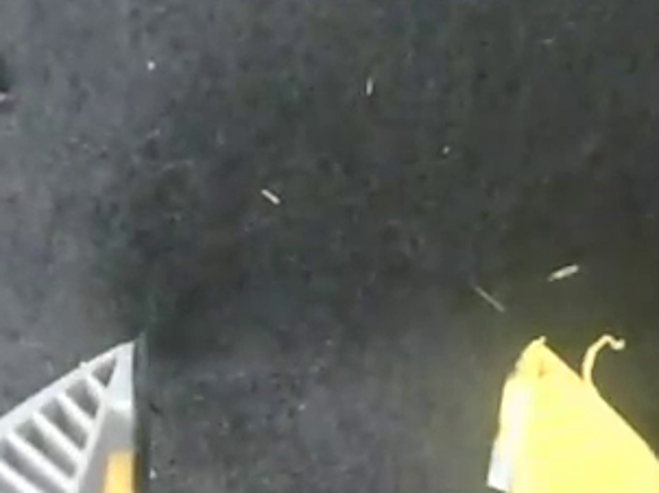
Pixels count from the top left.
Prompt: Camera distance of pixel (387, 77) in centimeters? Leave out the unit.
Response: 11.9

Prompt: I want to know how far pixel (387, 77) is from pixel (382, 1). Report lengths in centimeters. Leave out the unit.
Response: 0.9

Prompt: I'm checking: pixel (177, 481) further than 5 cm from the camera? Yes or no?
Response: yes

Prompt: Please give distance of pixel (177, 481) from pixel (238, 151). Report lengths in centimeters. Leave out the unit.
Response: 4.7

